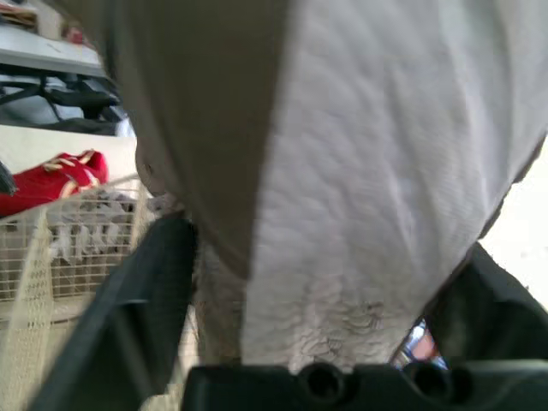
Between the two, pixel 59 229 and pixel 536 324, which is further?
pixel 59 229

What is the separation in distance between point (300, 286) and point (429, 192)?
3.0 centimetres

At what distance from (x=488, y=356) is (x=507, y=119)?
0.154 feet

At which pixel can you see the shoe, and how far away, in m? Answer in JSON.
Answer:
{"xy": [342, 171], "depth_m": 0.063}

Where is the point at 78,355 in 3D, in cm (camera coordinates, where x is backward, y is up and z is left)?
(-5.7, -2.6, 3.4)

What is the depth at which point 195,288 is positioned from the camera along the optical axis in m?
0.087

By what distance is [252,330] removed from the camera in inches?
2.89

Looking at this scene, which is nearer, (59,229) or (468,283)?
(468,283)

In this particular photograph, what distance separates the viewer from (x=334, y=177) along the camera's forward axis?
0.063m

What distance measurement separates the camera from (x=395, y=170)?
0.203 feet

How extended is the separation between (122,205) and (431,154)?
29.0 centimetres

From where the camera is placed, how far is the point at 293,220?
63 mm

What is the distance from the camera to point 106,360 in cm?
6.1

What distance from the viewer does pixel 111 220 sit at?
305 mm

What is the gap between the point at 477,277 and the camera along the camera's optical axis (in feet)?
0.218

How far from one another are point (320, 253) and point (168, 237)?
38 millimetres

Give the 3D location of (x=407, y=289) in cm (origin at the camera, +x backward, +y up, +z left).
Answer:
(-7.1, -1.8, -2.8)
